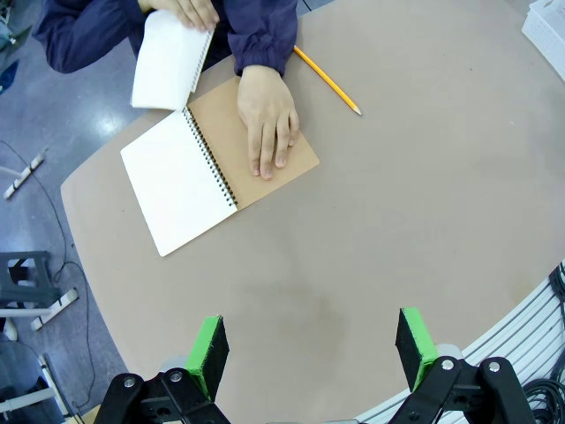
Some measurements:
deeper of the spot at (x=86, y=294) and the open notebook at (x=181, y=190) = the spot at (x=86, y=294)
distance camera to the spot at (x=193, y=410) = 3 inches
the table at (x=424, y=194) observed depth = 16 inches
